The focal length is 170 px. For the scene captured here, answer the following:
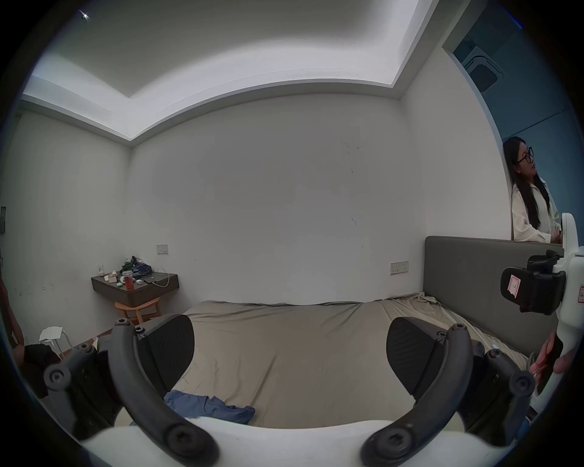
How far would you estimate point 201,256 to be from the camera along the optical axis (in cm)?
137.6

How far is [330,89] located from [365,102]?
1.132 feet

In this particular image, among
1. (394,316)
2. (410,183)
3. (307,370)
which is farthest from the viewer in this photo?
(410,183)

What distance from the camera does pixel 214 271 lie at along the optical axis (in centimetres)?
136.9

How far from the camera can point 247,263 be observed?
4.391ft

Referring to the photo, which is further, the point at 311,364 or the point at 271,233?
the point at 271,233

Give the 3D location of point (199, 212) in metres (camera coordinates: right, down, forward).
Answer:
(-0.806, -0.185, 1.365)

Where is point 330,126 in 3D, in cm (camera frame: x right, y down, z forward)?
(32.2, -89.7, 124.7)

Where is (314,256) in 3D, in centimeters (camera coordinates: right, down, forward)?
(17.1, 16.8, 129.0)

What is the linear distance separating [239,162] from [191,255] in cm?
91.6

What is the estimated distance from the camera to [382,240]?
1240 millimetres

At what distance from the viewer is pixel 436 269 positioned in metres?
1.004

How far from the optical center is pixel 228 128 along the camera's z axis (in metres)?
1.321

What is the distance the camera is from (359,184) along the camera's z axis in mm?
1243

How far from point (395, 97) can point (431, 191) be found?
40.18 inches

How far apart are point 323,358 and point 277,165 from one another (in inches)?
51.70

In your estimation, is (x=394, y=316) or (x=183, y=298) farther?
(x=183, y=298)

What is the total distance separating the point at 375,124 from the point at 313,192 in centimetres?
87.5

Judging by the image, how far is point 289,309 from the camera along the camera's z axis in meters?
1.242

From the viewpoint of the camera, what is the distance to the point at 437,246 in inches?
39.45

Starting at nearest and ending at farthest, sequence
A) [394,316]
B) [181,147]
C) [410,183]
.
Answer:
[394,316] → [410,183] → [181,147]

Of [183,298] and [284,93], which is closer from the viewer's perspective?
[284,93]

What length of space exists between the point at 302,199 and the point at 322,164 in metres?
0.329
